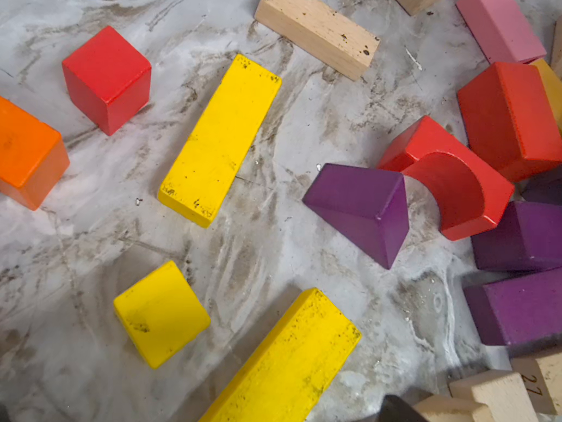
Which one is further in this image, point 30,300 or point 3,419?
point 30,300

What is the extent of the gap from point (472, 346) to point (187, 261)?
0.153m

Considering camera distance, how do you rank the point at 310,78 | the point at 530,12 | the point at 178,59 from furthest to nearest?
the point at 530,12 → the point at 310,78 → the point at 178,59

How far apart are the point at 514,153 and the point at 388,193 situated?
0.288 feet

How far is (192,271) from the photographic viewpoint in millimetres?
168

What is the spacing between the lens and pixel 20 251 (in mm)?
139

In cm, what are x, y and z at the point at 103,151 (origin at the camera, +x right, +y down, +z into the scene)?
(-8.8, -2.7, 16.6)

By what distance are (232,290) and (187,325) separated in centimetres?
4.1

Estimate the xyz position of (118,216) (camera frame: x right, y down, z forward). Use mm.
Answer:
(-77, 3, 161)

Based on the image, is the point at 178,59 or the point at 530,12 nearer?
the point at 178,59

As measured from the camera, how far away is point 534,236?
8.46 inches

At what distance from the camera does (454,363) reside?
210 mm

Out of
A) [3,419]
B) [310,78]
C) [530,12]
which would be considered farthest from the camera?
[530,12]

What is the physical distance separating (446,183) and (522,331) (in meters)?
0.076

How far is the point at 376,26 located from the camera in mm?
262

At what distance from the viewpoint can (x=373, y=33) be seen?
0.852 feet

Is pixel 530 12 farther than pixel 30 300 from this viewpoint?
Yes

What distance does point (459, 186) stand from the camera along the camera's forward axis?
0.223 metres

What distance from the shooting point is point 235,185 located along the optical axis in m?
0.189

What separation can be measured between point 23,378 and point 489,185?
9.20 inches

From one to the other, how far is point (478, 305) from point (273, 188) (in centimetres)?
11.9

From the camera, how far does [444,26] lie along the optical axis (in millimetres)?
286

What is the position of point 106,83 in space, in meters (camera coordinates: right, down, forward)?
(-0.076, -0.052, 0.147)
